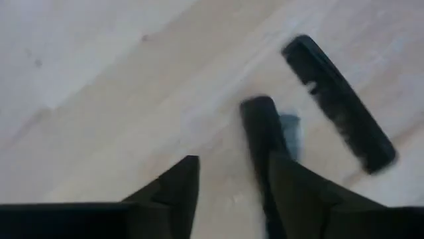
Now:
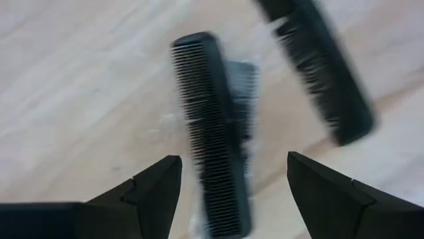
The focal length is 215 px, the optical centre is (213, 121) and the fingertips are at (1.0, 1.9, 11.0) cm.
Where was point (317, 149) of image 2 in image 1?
[352, 177]
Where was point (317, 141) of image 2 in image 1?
[351, 171]
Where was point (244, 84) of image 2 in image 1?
[292, 131]
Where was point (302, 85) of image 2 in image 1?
[334, 130]
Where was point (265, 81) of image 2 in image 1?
[307, 129]
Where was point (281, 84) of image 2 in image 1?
[319, 131]
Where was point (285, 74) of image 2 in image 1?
[322, 123]
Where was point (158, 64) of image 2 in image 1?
[226, 119]
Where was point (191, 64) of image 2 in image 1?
[253, 117]
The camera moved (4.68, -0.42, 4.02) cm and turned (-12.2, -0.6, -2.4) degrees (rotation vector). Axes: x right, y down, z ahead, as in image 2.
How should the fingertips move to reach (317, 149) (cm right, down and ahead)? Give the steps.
In image 1: (352, 177)
Lens distortion: small
Corrected for the turn = (352, 177) rotated by (12.2, 0.6, 2.4) degrees = (349, 136)
Disparity in x = 349 - 317 = 32 px
Pixels from centre = 349 - 213 = 136 px
Depth = (focal length * move right - pixels from centre * move ahead) / disparity = (215 * 4.68 - 136 * 4.02) / 32 = (1006.2 - 546.72) / 32 = 459.48 / 32 = 14.4 cm
Right of the camera = (x - centre x) * depth / focal length = (317 - 213) * 14.4 / 215 = 7.0 cm
Down from the camera = (y - centre y) * depth / focal length = (149 - 121) * 14.4 / 215 = 1.9 cm
Offset = (right, down, depth) - fingertips = (7.0, 1.9, 14.4) - (1.0, 1.9, 11.0) = (6.0, 0.0, 3.4) cm
Would closing now pinch that exact spot? no
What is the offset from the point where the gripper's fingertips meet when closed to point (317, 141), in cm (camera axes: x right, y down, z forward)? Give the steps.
In image 1: (351, 171)
Lens distortion: small
Corrected for the turn = (351, 171) rotated by (12.2, 0.6, 2.4) degrees = (349, 130)
Disparity in x = 349 - 317 = 32 px
Pixels from centre = 349 - 213 = 136 px
Depth = (focal length * move right - pixels from centre * move ahead) / disparity = (215 * 4.68 - 136 * 4.02) / 32 = (1006.2 - 546.72) / 32 = 459.48 / 32 = 14.4 cm
Right of the camera = (x - centre x) * depth / focal length = (317 - 213) * 14.4 / 215 = 7.0 cm
Down from the camera = (y - centre y) * depth / focal length = (141 - 121) * 14.4 / 215 = 1.3 cm
Offset = (right, down, depth) - fingertips = (7.0, 1.3, 14.4) - (1.0, 1.9, 11.0) = (6.0, -0.6, 3.4) cm
Would closing now pinch that exact spot? no
